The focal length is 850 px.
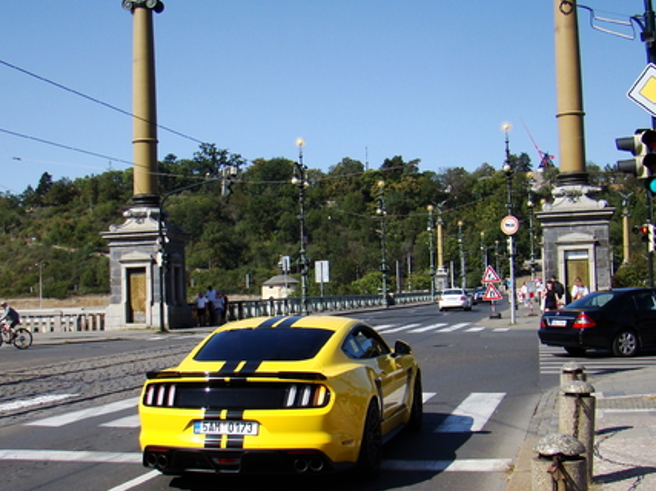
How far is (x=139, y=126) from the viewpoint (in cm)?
4061

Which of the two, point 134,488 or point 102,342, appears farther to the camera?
point 102,342

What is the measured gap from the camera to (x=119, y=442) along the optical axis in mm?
9168

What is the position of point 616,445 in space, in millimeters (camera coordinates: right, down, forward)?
(2690, 1871, 7945)

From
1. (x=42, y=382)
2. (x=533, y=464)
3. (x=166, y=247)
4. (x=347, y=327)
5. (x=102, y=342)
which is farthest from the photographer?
(x=166, y=247)

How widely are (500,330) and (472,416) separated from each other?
18960 mm

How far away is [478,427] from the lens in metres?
9.85

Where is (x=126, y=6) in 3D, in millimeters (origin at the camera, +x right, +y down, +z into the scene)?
(-9821, -11643, 41355)

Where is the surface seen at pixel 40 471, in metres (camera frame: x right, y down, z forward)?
(-2.68, 2.12, 7.80)

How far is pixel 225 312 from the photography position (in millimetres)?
42358

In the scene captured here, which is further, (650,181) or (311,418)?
(650,181)

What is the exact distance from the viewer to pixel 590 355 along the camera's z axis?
19164 mm

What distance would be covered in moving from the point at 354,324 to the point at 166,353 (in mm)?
14490

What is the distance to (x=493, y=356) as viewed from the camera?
63.3 ft

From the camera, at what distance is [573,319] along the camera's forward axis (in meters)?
18.1

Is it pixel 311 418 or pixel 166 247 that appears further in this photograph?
pixel 166 247

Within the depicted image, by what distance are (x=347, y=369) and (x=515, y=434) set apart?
3.12 meters

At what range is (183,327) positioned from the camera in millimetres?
39515

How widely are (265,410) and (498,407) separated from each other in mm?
5812

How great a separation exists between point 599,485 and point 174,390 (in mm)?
3359

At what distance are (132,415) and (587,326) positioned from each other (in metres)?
10.5

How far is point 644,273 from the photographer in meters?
40.5

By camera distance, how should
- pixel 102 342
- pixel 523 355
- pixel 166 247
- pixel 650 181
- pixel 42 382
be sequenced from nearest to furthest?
pixel 650 181
pixel 42 382
pixel 523 355
pixel 102 342
pixel 166 247
